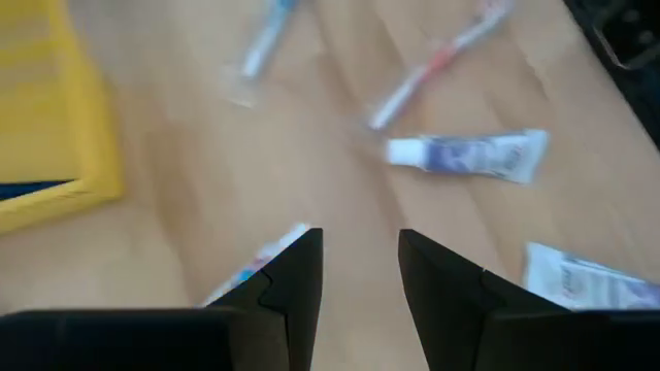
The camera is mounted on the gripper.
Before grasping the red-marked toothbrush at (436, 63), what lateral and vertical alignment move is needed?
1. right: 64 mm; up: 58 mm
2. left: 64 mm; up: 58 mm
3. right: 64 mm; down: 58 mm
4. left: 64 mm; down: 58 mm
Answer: 1
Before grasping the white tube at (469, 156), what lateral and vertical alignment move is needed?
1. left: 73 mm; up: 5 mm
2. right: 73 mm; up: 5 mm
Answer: 2
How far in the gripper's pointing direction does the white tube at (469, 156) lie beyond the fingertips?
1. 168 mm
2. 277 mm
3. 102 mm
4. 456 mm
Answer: 3
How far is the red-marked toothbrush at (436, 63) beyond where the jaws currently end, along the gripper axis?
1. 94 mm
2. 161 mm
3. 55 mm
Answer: 2
